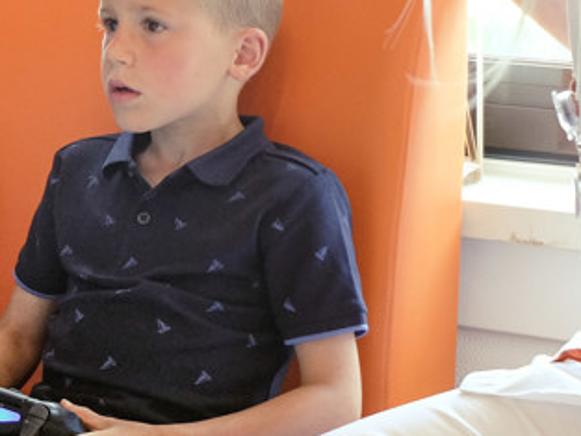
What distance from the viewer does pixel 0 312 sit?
1.68 m

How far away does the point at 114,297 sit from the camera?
59.0 inches

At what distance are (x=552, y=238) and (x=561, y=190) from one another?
0.17 meters

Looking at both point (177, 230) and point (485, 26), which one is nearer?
point (177, 230)

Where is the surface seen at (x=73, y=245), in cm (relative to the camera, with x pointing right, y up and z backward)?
(-23, -3, -155)

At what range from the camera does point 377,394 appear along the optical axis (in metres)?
1.50

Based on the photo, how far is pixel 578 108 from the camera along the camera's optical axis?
1335 mm

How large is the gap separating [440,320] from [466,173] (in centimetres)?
26

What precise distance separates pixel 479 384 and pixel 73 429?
366mm

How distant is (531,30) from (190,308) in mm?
718

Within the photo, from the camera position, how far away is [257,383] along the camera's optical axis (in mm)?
1463

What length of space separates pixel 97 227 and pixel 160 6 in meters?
0.24

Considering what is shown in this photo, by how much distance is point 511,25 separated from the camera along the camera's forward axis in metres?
1.88

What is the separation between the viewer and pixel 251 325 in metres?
1.46

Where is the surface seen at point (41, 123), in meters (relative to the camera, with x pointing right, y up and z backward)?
(-0.29, 0.11, -1.69)

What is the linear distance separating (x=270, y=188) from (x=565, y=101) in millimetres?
296

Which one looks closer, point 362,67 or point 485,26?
point 362,67

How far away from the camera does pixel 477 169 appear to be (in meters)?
1.83

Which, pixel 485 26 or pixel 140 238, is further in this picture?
pixel 485 26

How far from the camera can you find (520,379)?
1.33m

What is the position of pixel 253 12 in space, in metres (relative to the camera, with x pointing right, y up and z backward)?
(-0.04, 0.21, -1.51)
